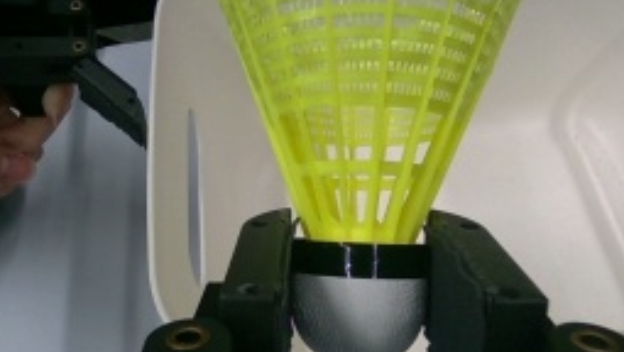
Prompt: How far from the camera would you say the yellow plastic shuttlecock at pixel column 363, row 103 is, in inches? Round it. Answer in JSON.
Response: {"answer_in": 3}

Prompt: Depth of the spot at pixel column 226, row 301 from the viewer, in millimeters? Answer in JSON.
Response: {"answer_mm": 71}

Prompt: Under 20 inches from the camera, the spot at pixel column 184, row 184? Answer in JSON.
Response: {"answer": true}

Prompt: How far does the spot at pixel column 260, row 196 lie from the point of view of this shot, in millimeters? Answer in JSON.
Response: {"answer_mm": 321}

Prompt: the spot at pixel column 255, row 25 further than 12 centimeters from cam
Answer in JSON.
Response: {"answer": false}

